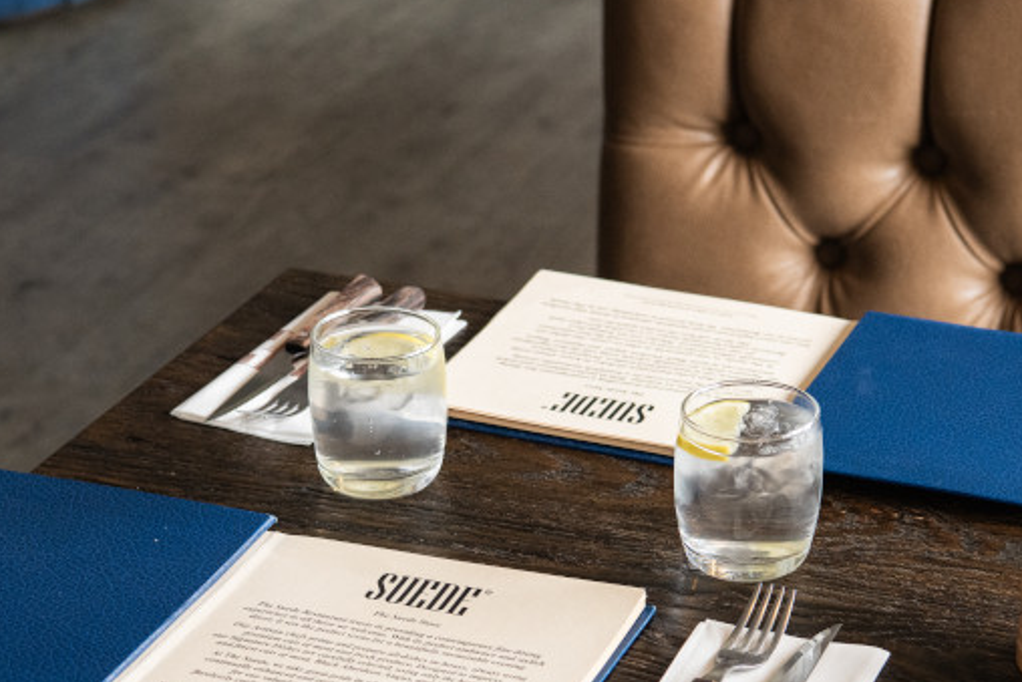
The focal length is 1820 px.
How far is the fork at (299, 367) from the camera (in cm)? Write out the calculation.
Opposite edges: (237, 410), (421, 289)
Real span parallel to the image plane ≈ 14.5 cm
Span in pixels = sqrt((421 - 237)^2 + (410 - 289)^2) = 220 px
Distance from the camera = focal length * real span / span in pixels = 1820 * 14.5 / 220 = 120.0 cm
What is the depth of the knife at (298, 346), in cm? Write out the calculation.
Opposite edges: (367, 275), (228, 417)
Real span parallel to the image plane ≈ 13.5 cm
Span in pixels = sqrt((367 - 228)^2 + (417 - 275)^2) = 199 px
Distance from the camera = focal length * real span / span in pixels = 1820 * 13.5 / 199 = 123.5 cm
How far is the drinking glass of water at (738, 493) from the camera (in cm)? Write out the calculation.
Opposite edges: (747, 381), (747, 582)
Real span parallel to the image plane ≈ 10.6 cm
Span in pixels = 582 - 381 = 201 px
Distance from the camera = focal length * real span / span in pixels = 1820 * 10.6 / 201 = 96.0 cm
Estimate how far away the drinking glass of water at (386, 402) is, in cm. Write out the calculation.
Opposite edges: (378, 306), (378, 499)
Real span parallel to the image plane ≈ 11.1 cm
Span in pixels = 499 - 306 = 193 px
Distance from the camera = focal length * real span / span in pixels = 1820 * 11.1 / 193 = 104.7 cm
